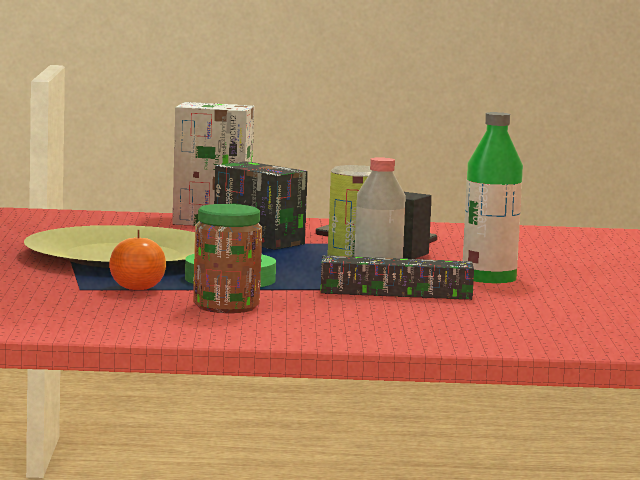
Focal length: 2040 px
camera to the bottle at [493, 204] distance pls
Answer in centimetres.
249
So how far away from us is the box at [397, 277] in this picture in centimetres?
240
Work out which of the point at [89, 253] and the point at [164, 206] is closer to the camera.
point at [89, 253]
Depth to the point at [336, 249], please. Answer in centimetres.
256
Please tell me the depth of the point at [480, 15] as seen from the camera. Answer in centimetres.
578
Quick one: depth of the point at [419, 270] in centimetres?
239
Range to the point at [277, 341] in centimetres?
216
